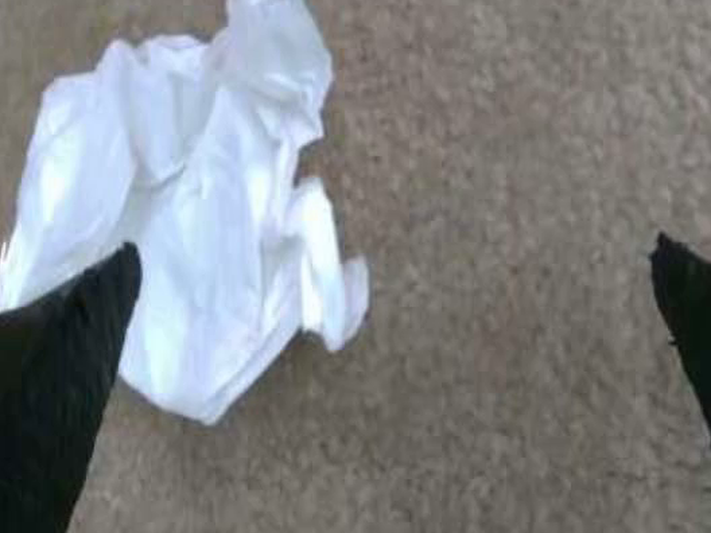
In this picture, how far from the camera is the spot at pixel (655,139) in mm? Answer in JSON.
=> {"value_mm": 138}
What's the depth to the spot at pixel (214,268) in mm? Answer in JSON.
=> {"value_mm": 145}
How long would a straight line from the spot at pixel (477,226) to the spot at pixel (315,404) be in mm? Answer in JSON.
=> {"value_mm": 47}
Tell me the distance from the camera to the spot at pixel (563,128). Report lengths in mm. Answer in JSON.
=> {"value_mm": 144}
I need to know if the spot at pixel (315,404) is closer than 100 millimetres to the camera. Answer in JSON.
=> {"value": false}
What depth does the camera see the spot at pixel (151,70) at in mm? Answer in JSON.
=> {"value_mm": 155}
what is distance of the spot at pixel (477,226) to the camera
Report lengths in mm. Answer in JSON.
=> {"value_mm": 146}
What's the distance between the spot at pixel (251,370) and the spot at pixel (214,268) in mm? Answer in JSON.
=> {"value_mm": 21}
